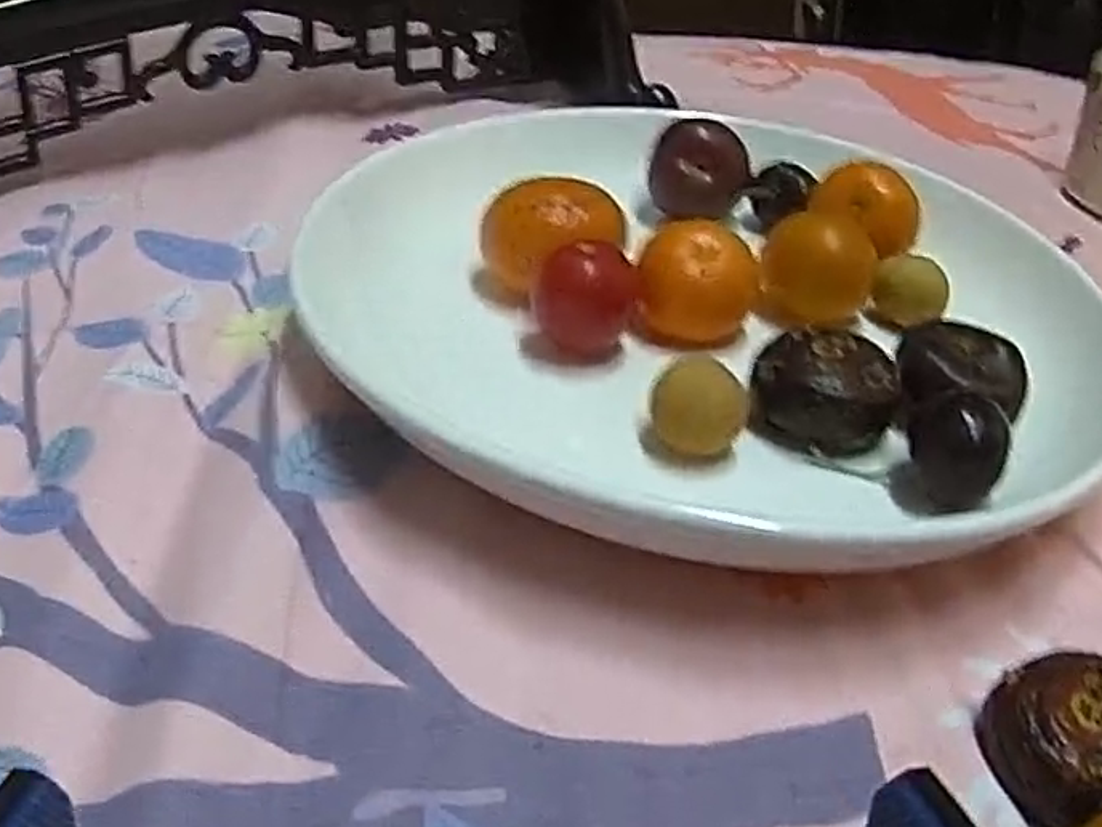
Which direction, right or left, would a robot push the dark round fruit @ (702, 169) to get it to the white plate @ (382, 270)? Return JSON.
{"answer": "left"}
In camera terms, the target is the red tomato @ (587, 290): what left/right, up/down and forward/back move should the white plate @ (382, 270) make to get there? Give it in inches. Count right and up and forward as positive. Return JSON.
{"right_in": 2.3, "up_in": -0.6, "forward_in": -1.5}
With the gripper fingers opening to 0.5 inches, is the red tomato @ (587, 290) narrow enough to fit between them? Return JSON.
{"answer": false}
